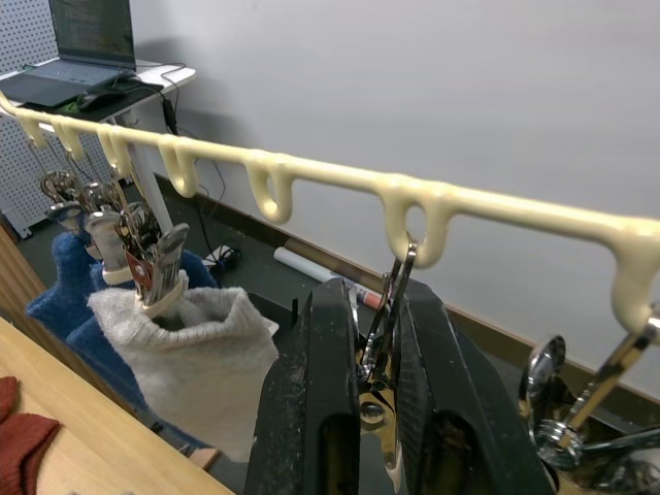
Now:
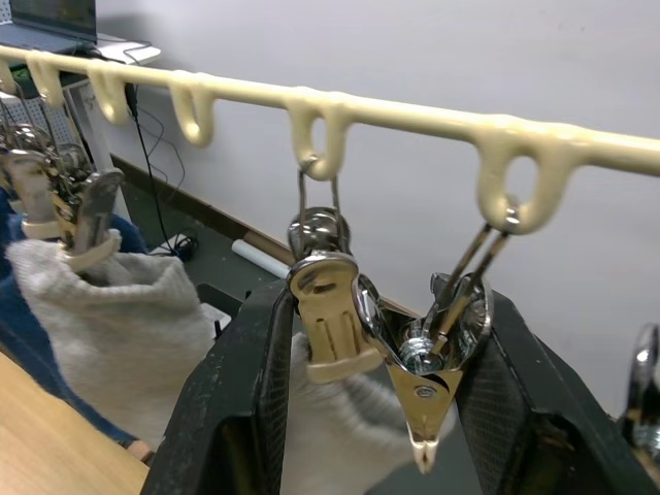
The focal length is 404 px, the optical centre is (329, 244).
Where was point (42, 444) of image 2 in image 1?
[123, 464]
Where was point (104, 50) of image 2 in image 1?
[143, 75]
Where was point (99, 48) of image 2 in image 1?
[138, 75]
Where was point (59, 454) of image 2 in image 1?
[139, 472]
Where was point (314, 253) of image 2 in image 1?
moved
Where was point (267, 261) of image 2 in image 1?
[309, 266]
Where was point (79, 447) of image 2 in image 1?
[157, 465]
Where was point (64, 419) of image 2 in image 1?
[140, 438]
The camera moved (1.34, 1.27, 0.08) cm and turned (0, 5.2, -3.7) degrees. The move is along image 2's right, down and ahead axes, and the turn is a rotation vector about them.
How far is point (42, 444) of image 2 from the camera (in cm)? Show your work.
Match in image 1: (123, 464)
Lens distortion: small
Without the rotation = (123, 464) rotated by (0, -5.2, 3.7) degrees = (60, 460)
Shift in x = 60 - 42 = 18 px
Pixels from centre = 60 - 329 = -269 px
Depth = (focal length * move right - pixels from centre * move ahead) / shift = (404 * 1.34 - (-269) * 0.08) / 18 = (541.36 - (-21.52)) / 18 = 562.88 / 18 = 31.3 cm
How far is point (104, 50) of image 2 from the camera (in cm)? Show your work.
Match in image 1: (143, 75)
Lens distortion: small
Without the rotation = (143, 75) rotated by (0, -5.2, 3.7) degrees = (109, 54)
Shift in x = 109 - 104 = 5 px, too small to triangulate
Estimated depth ~ 97.6 cm
